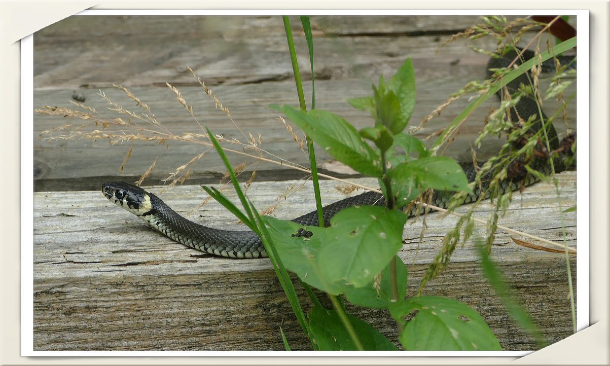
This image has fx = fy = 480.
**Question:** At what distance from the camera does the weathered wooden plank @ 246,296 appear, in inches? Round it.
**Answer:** 10in from the camera.

